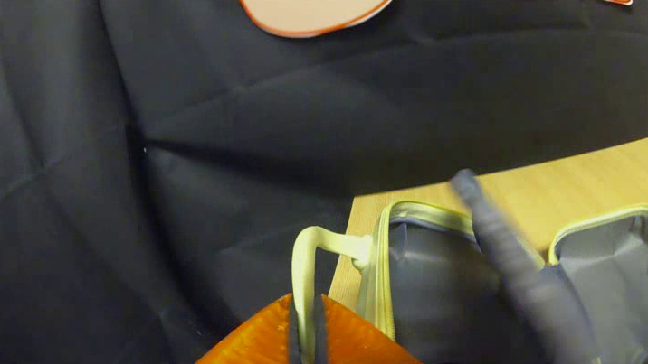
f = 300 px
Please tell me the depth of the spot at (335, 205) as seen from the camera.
Roughly 65.1cm

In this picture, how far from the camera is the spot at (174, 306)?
Roughly 64.3cm

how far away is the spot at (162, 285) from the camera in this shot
Roughly 62.6cm

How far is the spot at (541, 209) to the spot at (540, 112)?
Roughly 21.6cm

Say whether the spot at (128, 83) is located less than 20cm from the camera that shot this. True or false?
False

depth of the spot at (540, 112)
Roughly 44.7cm

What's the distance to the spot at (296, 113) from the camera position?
Roughly 51.2cm

